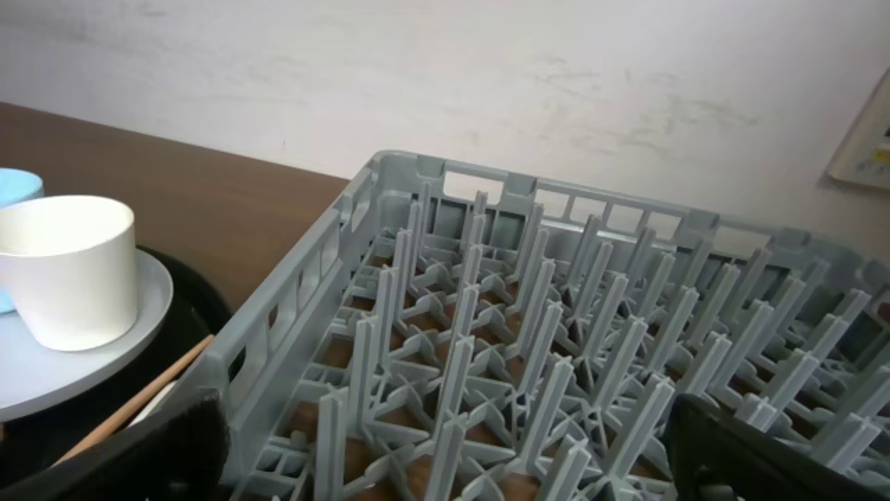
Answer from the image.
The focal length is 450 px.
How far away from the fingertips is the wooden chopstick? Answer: About 25.7 cm.
